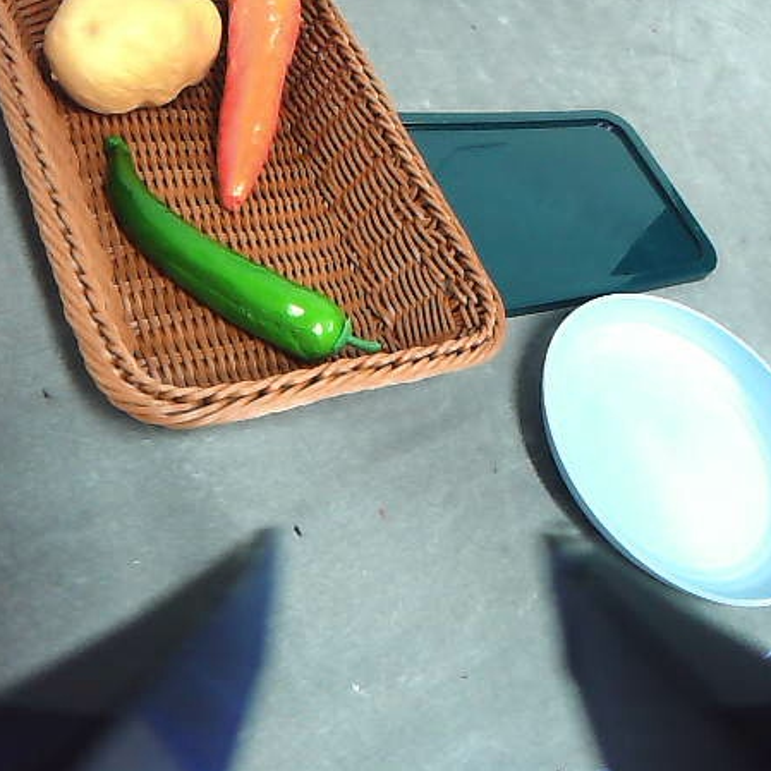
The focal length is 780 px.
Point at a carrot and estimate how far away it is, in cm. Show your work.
Position in the image: (256, 81)
Endpoints: (224, 91), (282, 96)
Span in the image = sqrt((282 - 224)^2 + (96 - 91)^2) = 58 px
True span: about 3.1 cm
Distance from the camera = focal length * true span / span in the image = 780 * 3.1 / 58 = 41.7 cm
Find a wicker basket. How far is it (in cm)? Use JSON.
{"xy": [428, 237], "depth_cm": 39.7}
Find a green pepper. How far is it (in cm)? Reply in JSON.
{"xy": [217, 277], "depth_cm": 36.0}
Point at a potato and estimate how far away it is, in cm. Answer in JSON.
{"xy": [131, 38], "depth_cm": 38.3}
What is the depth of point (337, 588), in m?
0.346
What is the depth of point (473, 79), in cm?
58.2
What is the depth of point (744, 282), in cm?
58.7
